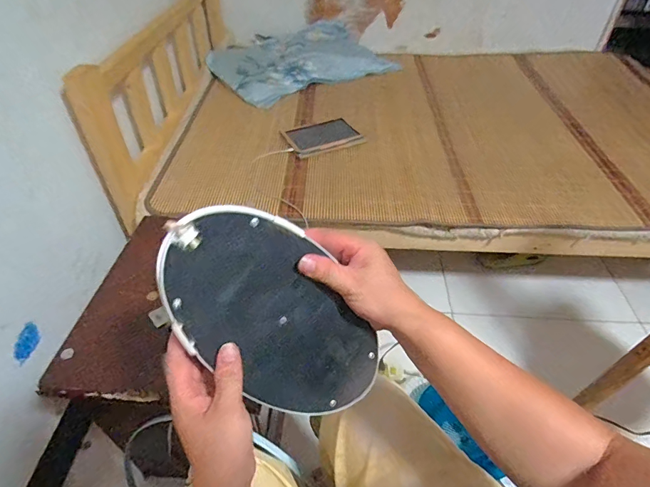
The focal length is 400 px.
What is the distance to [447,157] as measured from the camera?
119.9 cm

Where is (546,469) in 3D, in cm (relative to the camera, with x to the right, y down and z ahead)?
(17.4, 17.8, 31.3)

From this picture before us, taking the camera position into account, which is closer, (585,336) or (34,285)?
(34,285)

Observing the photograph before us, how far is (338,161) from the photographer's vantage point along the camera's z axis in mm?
1196

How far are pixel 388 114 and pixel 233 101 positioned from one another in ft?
1.83

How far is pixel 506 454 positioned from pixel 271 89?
55.30 inches

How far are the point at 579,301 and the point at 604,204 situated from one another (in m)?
0.37

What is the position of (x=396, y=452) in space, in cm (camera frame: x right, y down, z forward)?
(8.5, 24.9, 47.4)

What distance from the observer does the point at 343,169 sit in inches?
46.24

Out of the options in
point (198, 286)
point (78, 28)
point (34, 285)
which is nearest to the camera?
point (198, 286)

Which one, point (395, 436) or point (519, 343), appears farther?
point (519, 343)

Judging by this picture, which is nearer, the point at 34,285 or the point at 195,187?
the point at 34,285

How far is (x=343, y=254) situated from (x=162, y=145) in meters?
1.03

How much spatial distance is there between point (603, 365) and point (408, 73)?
3.956 ft

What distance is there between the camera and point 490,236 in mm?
1016

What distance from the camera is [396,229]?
1041 millimetres

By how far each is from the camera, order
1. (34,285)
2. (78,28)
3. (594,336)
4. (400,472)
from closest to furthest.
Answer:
1. (400,472)
2. (34,285)
3. (78,28)
4. (594,336)

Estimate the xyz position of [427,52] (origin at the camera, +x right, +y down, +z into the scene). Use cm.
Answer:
(45.6, -85.4, 178.1)

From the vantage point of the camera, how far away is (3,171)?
0.78 m

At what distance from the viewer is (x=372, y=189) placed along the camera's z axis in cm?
111.7

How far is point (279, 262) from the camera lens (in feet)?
1.17

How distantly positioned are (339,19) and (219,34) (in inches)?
20.31

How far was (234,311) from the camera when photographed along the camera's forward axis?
34.9 centimetres
